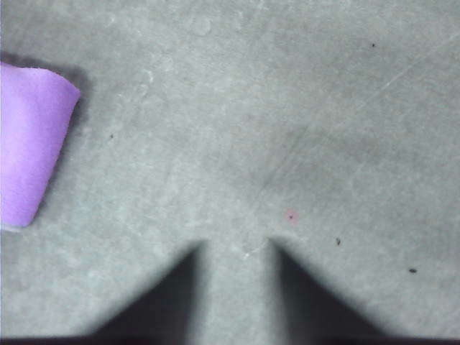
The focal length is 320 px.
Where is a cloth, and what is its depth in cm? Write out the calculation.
Location: (39, 100)
Endpoints: (40, 68), (40, 202)
Size in the image = 202 − 68 = 134 px
Real size ≈ 10.2 cm
Depth = focal length × real size ÷ size in the image = 320 × 10.2 ÷ 134 = 24.4 cm
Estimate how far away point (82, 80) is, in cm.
27.6
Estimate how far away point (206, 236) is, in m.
0.247
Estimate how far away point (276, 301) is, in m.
0.094
